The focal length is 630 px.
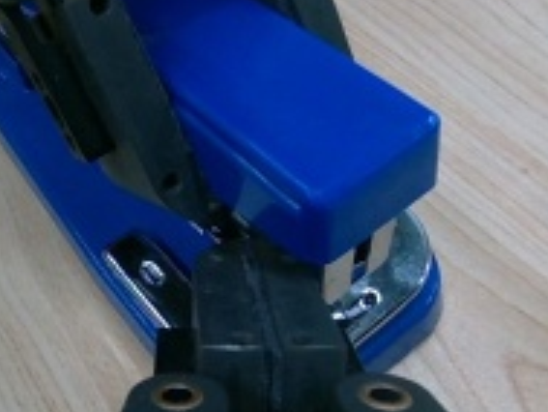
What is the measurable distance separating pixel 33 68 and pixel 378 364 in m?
0.080

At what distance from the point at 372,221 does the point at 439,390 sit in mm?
53

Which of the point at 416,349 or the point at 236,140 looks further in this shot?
the point at 416,349

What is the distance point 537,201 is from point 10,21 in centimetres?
12.0

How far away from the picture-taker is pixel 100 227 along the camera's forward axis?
133mm

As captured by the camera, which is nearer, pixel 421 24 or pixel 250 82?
pixel 250 82

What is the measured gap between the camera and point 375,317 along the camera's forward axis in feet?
0.389

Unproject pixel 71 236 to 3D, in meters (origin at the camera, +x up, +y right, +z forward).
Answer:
(-0.007, -0.045, 0.134)

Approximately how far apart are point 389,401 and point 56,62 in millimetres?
64

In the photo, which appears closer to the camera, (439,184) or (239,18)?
(239,18)

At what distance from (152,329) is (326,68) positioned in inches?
2.08

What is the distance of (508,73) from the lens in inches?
7.12

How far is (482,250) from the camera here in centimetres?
14.4

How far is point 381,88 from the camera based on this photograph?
0.089m

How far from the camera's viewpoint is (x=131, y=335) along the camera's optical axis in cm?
12.8

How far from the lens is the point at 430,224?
0.486ft

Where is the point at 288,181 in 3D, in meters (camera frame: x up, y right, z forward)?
(0.003, 0.002, 0.081)

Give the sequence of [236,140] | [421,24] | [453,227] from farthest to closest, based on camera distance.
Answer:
[421,24] > [453,227] > [236,140]

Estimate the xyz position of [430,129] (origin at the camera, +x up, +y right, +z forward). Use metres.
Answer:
(0.010, 0.020, 0.085)

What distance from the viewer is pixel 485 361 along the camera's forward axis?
0.127m

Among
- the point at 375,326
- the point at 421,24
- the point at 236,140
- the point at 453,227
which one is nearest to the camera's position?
the point at 236,140

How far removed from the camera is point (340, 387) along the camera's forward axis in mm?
66
